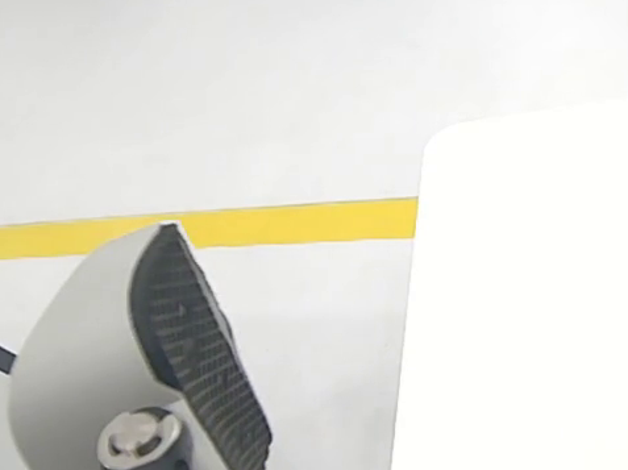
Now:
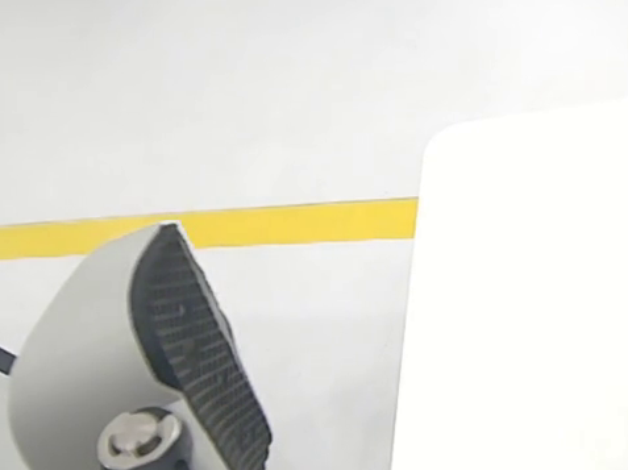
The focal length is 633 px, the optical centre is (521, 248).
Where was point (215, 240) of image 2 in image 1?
[215, 240]
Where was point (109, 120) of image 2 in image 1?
[110, 120]
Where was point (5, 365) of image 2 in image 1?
[6, 364]
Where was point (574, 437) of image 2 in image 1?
[573, 436]
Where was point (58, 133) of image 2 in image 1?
[58, 133]
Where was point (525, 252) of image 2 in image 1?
[525, 251]
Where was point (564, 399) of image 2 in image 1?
[563, 398]
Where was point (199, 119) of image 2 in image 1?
[199, 118]
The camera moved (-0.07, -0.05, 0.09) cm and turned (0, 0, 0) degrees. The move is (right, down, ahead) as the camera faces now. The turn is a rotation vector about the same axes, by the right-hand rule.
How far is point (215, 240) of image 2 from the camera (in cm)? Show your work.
Match in image 1: (215, 240)
Lens distortion: small
Without the rotation = (215, 240) rotated by (0, 0, 0) degrees = (215, 240)
Parallax in x = 215 - 215 = 0 px, too small to triangulate
Depth: about 132.9 cm
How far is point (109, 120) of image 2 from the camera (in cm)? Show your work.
Match in image 1: (110, 120)
Lens distortion: too large to triangulate
Depth: about 164.3 cm
